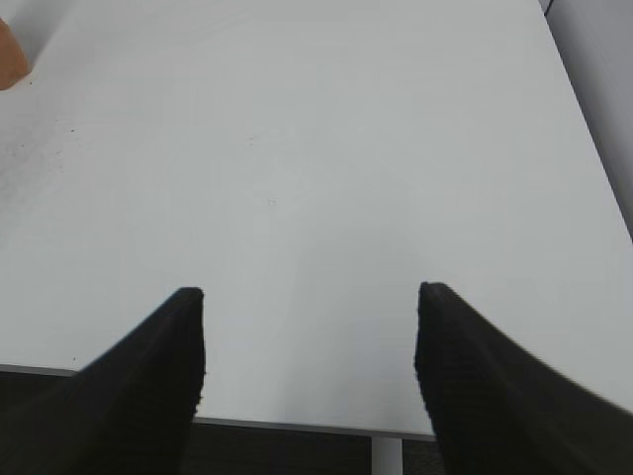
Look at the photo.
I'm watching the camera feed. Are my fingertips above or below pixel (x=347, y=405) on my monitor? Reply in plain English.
In the picture, the fingertips are above pixel (x=347, y=405).
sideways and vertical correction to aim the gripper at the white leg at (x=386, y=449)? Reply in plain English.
Depth aside, aligning with the white leg at (x=386, y=449) needs a move of 52 mm right and 213 mm down.
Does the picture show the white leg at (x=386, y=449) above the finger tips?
No.
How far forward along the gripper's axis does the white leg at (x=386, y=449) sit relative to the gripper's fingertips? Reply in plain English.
Depth-wise, along the approach, the white leg at (x=386, y=449) lies in front of the fingers by 142 mm.
